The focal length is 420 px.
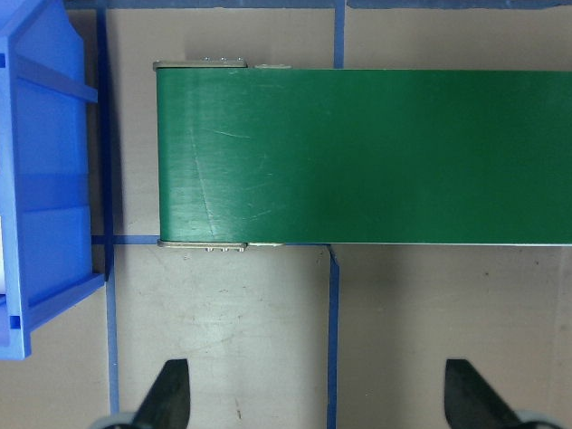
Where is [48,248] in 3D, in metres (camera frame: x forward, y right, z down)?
(0.363, -0.205, 0.029)

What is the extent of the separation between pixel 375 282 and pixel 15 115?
1.160ft

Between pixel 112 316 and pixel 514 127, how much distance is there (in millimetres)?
437

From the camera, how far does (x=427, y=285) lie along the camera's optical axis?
44.4 cm

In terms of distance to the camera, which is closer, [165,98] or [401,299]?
[165,98]

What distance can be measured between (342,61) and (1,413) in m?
0.53

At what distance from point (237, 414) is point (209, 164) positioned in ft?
0.93

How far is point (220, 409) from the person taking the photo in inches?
18.20

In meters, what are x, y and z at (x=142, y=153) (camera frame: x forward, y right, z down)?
(0.436, -0.149, -0.063)

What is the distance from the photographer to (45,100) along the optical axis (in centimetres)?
35.3

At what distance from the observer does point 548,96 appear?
0.36 meters

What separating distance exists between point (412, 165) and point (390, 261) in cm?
12.1

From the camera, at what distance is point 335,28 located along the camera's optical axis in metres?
0.42

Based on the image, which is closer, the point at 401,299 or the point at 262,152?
the point at 262,152

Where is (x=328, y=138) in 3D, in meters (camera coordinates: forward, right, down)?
(0.364, 0.037, -0.066)

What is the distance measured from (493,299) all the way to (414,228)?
154 mm

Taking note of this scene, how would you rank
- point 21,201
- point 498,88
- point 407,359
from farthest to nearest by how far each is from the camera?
1. point 407,359
2. point 498,88
3. point 21,201

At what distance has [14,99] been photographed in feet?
0.99

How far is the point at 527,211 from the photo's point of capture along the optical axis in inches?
14.40

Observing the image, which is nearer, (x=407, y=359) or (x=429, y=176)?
(x=429, y=176)

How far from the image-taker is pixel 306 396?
45.9 cm

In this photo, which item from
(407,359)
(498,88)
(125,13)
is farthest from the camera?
(407,359)

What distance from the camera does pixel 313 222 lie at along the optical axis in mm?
370
